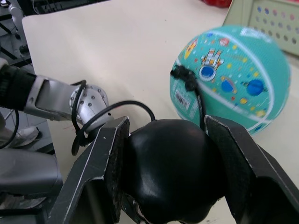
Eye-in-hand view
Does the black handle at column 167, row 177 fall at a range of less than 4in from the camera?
Yep.
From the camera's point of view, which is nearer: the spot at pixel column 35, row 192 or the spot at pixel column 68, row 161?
The spot at pixel column 68, row 161.
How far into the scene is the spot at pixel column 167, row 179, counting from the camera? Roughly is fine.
3in.
